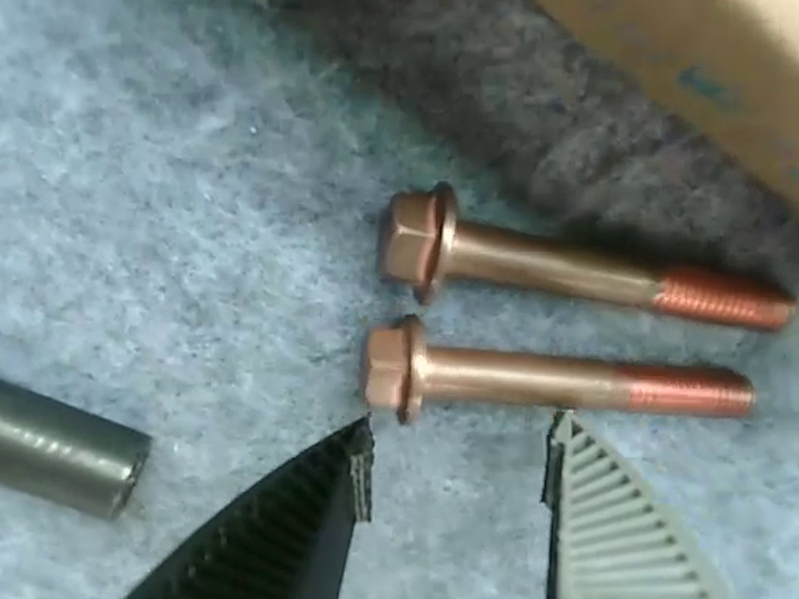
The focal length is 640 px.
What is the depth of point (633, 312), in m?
0.12
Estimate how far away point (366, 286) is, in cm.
12.0
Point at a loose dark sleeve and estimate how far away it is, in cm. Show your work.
Location: (42, 442)
Edge pixels: (21, 490), (55, 400)
Size in pixels = sqrt((55 - 21)^2 + (490 - 400)^2) = 96 px
Actual size: about 1.7 cm
Depth = focal length * actual size / size in pixels = 640 * 1.7 / 96 = 11.3 cm
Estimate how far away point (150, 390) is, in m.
0.13
